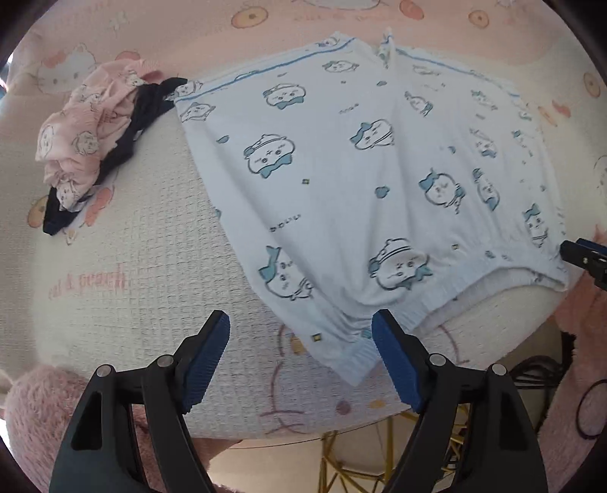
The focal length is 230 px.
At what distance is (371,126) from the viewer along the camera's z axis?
176 mm

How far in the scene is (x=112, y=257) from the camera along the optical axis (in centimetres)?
17.6

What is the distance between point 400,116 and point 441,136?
43 millimetres

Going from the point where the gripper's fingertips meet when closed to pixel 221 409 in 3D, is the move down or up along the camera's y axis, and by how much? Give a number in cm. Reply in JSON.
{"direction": "down", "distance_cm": 7.1}

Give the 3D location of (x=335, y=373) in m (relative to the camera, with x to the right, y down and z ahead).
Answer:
(0.022, 0.072, 0.130)

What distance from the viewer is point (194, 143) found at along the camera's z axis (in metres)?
0.198

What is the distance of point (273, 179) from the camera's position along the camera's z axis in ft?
0.562

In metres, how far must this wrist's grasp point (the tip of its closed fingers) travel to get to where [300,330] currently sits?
0.013

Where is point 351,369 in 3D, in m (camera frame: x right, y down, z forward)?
(0.032, 0.070, 0.129)

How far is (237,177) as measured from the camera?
177mm

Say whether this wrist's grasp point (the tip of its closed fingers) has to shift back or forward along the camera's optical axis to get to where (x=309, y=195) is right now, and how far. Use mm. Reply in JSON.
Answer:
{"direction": "forward", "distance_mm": 33}

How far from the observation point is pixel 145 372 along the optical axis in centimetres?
6.1

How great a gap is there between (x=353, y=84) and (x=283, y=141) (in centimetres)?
11.1

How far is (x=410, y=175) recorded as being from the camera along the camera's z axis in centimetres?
15.7

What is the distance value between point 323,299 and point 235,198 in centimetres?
10.0

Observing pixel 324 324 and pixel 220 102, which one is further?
pixel 220 102

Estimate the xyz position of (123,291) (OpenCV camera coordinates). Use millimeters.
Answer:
(-157, 32, 164)

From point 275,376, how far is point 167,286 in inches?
4.14

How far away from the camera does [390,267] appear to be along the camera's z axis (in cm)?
14.1

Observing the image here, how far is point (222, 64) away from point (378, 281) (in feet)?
1.114

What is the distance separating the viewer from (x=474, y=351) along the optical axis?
0.119 meters

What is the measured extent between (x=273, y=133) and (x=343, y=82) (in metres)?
0.107

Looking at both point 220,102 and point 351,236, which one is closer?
point 351,236

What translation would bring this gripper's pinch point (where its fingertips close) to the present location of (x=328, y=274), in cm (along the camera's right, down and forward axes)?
(1.8, -2.3, 1.5)
